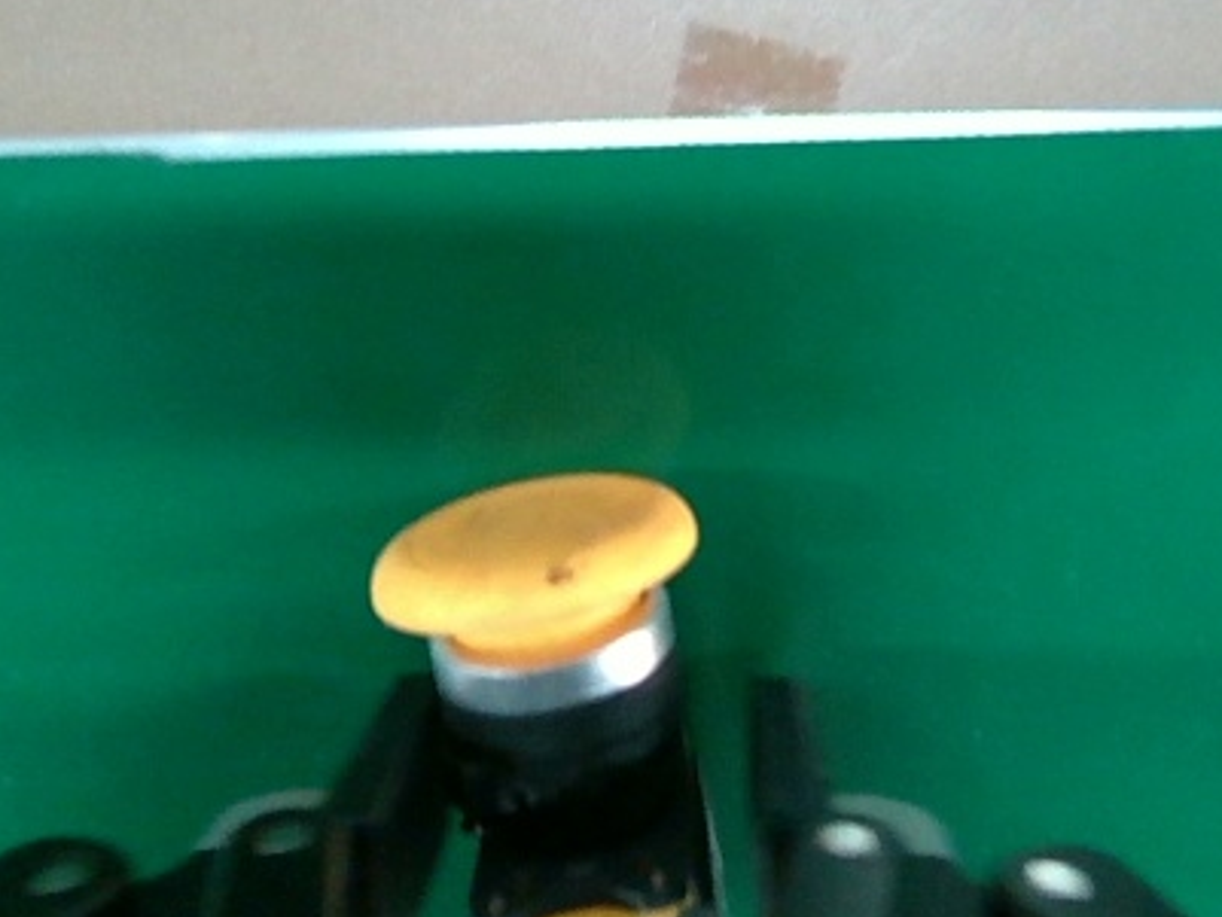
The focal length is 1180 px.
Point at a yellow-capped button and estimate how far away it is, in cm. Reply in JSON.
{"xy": [540, 565], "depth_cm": 13.1}
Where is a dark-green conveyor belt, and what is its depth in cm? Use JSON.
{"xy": [1165, 437], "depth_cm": 15.5}
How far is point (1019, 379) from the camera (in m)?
0.152
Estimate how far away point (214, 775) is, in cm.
15.9
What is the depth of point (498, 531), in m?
0.139
